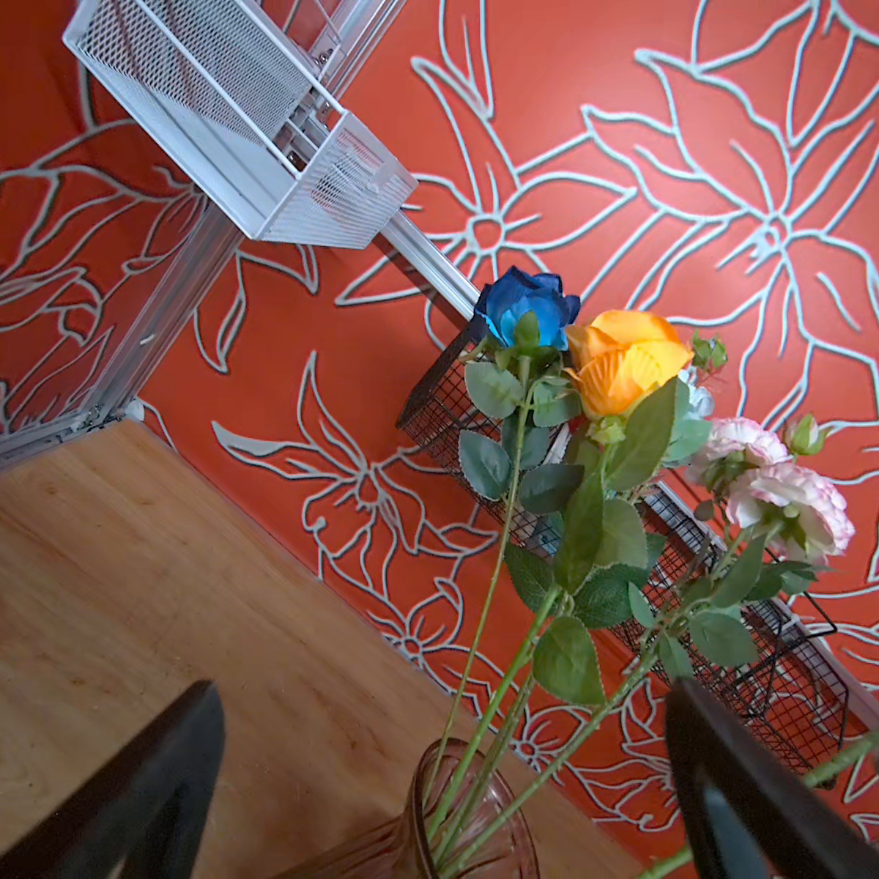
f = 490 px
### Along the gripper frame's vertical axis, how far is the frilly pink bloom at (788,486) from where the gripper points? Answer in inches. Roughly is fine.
Down: 4 in.

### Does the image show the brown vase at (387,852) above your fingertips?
No.

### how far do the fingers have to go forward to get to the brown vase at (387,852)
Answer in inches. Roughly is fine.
~4 in.

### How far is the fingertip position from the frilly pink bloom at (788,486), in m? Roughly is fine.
~0.35 m.

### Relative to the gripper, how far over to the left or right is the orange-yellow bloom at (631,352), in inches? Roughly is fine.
Right: 4 in.

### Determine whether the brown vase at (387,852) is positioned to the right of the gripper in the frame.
No.

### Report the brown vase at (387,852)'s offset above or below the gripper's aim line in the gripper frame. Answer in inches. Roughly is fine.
Down: 10 in.

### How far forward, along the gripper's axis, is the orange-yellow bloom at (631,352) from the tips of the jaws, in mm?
~201 mm.

